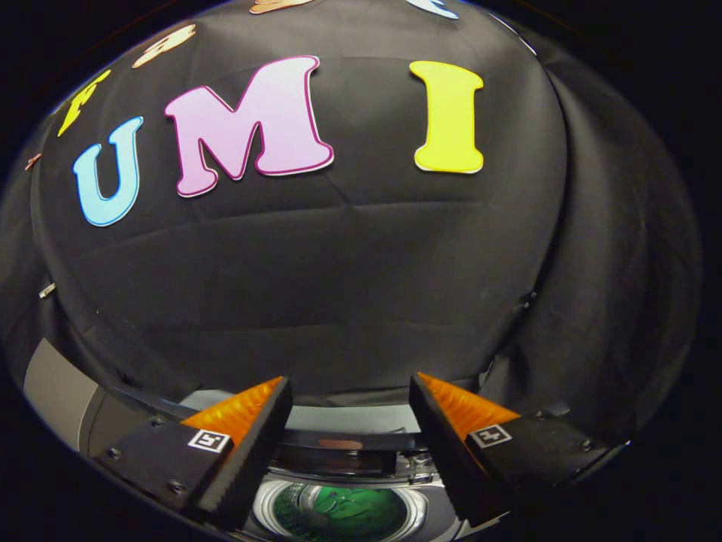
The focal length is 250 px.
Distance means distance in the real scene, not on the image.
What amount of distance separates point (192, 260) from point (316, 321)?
0.359 m

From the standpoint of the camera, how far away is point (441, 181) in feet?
1.456

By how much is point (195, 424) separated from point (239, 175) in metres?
0.479

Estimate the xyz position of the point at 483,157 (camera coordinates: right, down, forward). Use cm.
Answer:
(25.7, -27.1, 41.5)

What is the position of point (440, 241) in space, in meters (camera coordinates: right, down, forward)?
(0.171, -0.074, 0.511)

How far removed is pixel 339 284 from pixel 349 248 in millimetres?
100

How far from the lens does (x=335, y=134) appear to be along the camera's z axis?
38.4 cm

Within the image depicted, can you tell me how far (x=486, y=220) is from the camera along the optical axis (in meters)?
0.491

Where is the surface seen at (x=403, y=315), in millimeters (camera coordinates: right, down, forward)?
(108, 127, 610)

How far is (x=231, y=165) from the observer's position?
39.5 cm

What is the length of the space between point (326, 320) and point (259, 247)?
26.5 cm

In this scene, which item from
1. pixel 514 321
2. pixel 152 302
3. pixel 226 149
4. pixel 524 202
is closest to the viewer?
pixel 226 149

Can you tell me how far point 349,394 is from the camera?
821 mm

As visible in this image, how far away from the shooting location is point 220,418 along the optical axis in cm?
7.9

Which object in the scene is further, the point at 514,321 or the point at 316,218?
the point at 514,321

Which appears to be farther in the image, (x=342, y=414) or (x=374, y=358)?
(x=342, y=414)

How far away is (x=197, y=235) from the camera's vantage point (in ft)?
1.525

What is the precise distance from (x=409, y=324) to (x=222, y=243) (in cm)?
51.4

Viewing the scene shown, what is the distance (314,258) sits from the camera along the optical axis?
1.696 feet

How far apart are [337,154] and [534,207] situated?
0.473 meters

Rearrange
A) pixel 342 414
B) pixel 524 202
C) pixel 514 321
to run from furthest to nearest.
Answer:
pixel 342 414 → pixel 514 321 → pixel 524 202

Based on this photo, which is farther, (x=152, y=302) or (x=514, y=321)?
(x=514, y=321)

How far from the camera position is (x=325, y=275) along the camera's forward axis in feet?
1.768
